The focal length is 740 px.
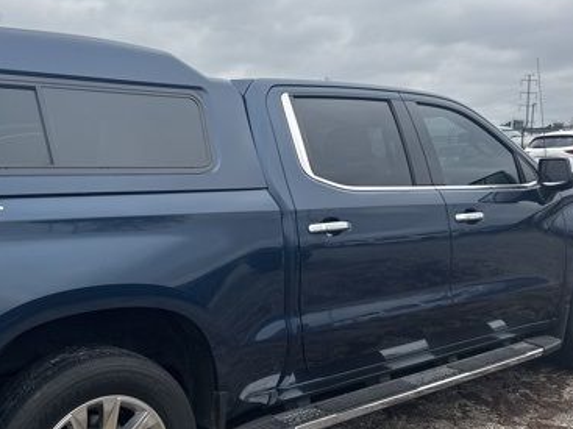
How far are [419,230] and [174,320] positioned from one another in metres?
1.39

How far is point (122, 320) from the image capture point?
283cm

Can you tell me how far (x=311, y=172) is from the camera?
336cm

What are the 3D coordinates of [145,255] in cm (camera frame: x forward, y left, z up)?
(267, 51, -15)

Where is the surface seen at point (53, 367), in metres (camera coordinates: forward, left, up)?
(2.51, 0.80, -0.53)

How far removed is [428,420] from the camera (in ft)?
13.8

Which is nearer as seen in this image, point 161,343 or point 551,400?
point 161,343

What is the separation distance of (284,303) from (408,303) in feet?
2.58

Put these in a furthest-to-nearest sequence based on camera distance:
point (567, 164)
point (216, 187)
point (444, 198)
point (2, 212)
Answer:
point (567, 164)
point (444, 198)
point (216, 187)
point (2, 212)

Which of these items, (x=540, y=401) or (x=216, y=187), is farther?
(x=540, y=401)

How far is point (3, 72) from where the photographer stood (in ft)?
8.44

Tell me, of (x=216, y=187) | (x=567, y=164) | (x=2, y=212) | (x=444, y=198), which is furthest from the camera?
(x=567, y=164)

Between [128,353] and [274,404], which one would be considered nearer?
[128,353]

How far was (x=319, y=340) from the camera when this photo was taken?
3278 mm

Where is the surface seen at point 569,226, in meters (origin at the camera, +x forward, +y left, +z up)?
(4.68, -1.74, -0.08)

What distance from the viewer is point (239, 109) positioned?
3.26 meters

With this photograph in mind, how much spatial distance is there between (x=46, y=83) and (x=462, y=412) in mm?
2980

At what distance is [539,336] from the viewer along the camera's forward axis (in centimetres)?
461

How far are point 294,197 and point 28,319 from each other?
1273mm

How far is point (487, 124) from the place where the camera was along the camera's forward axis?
451 centimetres

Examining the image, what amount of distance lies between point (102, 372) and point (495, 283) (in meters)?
2.40

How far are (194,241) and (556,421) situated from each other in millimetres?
2529

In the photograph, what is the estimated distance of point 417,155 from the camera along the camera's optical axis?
3944mm
